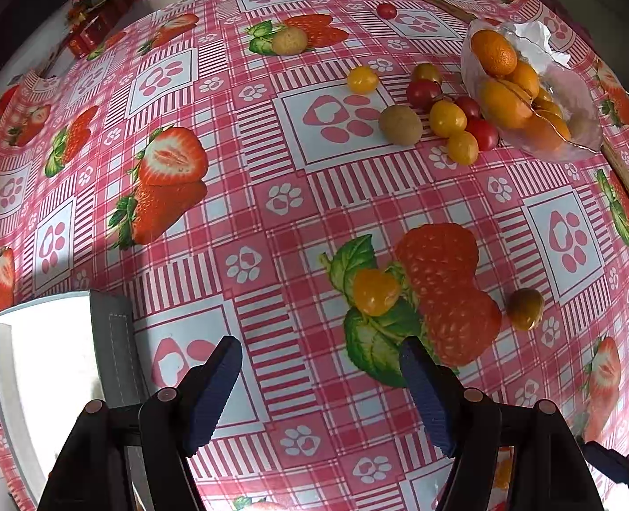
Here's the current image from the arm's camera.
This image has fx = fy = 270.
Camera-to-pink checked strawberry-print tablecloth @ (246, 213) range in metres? 0.142
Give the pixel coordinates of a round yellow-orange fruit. (374, 293)
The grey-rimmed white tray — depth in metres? 0.107
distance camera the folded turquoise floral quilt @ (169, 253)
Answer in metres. Not in this picture
